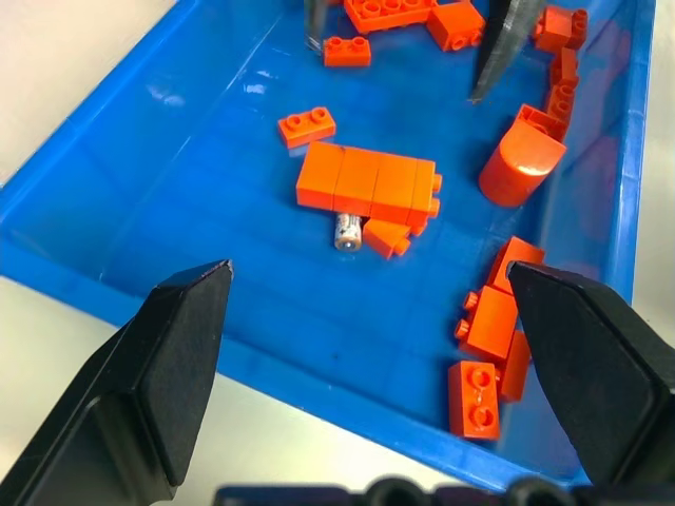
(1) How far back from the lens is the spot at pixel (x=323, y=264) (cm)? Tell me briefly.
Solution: The depth of the spot at pixel (x=323, y=264) is 20.8 centimetres.
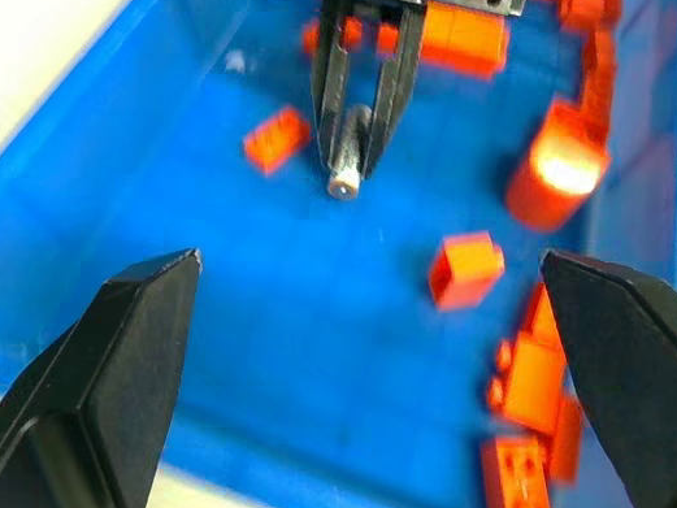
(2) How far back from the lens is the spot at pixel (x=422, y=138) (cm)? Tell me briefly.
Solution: The depth of the spot at pixel (x=422, y=138) is 24.9 centimetres.
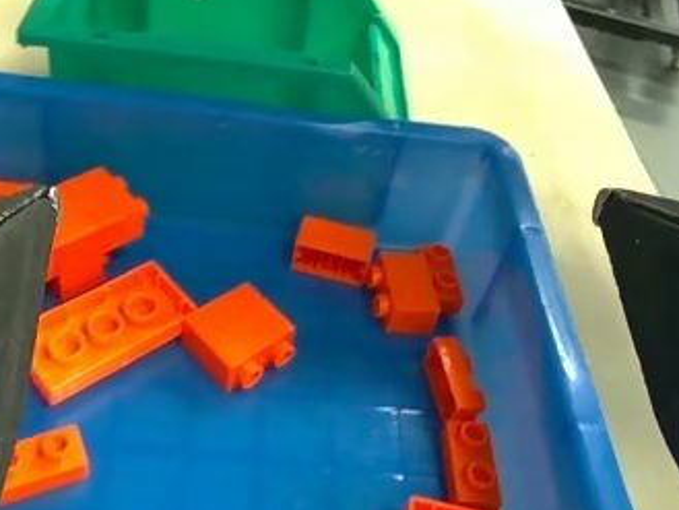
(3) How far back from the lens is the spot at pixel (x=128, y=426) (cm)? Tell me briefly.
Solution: The depth of the spot at pixel (x=128, y=426) is 26.6 centimetres.
